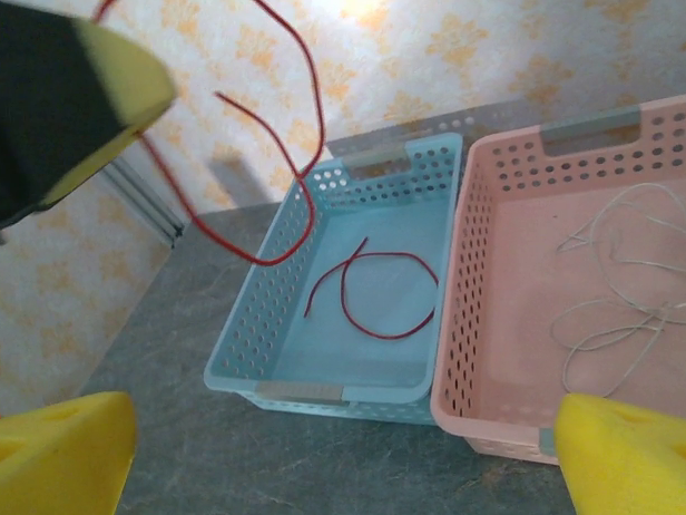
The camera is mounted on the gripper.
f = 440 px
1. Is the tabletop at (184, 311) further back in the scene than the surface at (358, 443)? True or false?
true
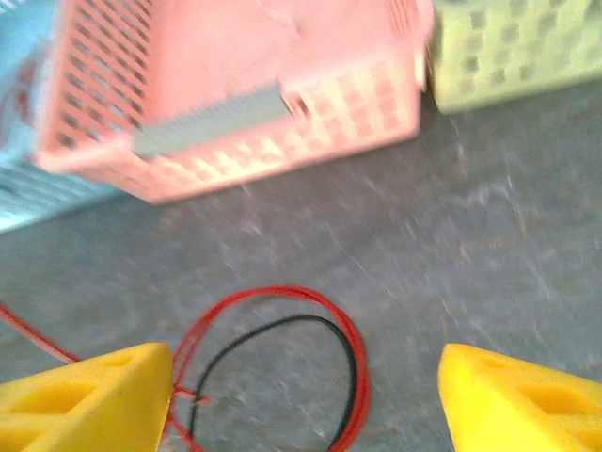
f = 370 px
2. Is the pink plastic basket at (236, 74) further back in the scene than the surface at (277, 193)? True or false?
true
